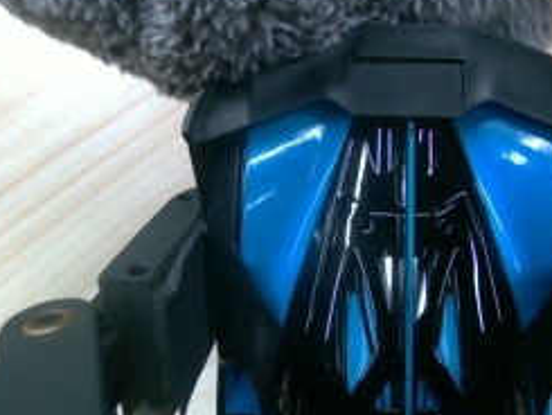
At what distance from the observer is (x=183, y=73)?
0.252 ft

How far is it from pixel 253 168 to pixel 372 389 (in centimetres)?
3.9

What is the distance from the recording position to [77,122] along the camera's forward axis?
0.21 meters

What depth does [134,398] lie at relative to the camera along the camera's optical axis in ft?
0.23

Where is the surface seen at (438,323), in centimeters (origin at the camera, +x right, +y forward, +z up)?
(2.5, 7.3, -1.8)

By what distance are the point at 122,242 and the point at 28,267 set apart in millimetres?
32

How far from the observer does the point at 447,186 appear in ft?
0.24

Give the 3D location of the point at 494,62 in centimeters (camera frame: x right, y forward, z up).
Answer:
(3.1, 6.6, 2.1)

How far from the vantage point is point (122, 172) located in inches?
7.96

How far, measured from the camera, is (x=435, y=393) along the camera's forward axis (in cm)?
7.4

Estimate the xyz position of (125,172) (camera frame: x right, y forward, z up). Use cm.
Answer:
(-5.9, 20.2, 1.4)

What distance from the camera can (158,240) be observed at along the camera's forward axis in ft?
0.24

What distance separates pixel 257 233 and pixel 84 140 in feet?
0.51

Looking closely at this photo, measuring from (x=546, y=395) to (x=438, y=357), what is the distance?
17mm

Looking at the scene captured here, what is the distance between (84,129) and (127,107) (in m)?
0.02

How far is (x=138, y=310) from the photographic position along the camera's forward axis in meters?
0.07

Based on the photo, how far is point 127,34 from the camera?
0.274 feet
